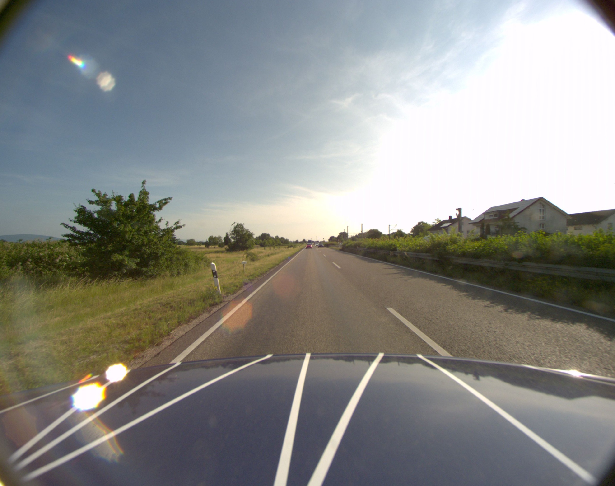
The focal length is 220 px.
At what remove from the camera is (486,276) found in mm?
8229

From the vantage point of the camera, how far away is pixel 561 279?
559 cm

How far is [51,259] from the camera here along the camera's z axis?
1540 centimetres

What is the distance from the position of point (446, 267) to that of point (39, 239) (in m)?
28.9

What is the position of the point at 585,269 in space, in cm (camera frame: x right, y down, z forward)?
(648, 56, 505)

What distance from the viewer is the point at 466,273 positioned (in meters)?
9.09

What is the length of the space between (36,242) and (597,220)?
84.0 meters

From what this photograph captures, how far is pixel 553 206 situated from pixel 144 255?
2644 inches

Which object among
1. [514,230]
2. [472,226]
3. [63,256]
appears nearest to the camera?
[63,256]

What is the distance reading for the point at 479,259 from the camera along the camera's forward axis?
8.13 m

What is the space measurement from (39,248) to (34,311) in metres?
13.6

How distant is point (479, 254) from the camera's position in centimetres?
821

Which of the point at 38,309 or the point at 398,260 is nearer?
the point at 38,309

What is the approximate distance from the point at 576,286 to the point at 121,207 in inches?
766

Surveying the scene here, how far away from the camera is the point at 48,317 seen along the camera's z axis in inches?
266

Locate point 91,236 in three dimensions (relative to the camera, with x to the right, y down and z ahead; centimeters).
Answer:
(-1257, -52, 1250)

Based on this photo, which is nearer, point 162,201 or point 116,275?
point 116,275

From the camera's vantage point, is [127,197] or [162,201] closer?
[127,197]

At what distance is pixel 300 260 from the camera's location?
20.5 m

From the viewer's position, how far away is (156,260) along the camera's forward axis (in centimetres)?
1387

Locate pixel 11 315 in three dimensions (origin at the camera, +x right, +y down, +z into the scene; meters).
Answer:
(-9.86, 2.34, 7.16)

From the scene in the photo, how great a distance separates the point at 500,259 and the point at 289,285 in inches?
296

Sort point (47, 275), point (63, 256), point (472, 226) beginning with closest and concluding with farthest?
point (47, 275), point (63, 256), point (472, 226)
